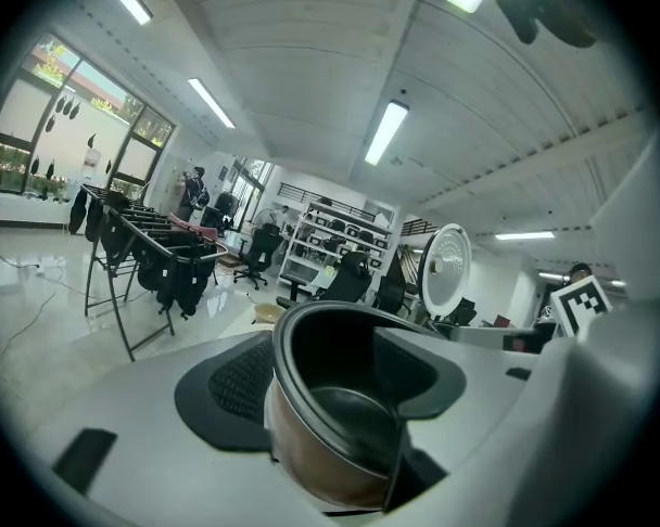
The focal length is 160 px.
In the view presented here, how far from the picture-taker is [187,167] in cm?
252.9

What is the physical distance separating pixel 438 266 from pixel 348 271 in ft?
2.935

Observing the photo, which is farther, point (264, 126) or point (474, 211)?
point (474, 211)

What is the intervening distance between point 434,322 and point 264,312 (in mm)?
501

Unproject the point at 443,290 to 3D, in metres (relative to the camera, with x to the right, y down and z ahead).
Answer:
(0.334, 0.082, 0.429)

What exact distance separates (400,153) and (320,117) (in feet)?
4.372

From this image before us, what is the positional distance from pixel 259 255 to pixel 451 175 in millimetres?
3412

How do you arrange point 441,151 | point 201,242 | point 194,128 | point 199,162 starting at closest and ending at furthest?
point 201,242
point 441,151
point 194,128
point 199,162

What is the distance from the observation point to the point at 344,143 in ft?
7.666

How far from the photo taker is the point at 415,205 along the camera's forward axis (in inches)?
142.71

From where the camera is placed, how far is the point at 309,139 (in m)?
2.480

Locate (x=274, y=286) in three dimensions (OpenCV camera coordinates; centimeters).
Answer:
(-106.6, 45.4, 302.1)

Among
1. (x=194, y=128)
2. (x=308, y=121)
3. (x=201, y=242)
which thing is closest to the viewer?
(x=201, y=242)

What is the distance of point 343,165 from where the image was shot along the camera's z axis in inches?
120.57

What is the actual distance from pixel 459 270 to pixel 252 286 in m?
2.802

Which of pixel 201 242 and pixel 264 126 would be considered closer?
pixel 201 242

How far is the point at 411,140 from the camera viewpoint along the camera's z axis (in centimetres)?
177.9

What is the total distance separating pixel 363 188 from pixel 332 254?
5.737 ft

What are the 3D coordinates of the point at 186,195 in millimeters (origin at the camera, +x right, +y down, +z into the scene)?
(-3150, -1449, 2686)

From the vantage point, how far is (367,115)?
1581 mm

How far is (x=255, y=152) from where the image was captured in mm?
3263

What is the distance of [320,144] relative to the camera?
2571mm

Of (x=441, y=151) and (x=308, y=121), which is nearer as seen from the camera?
(x=441, y=151)
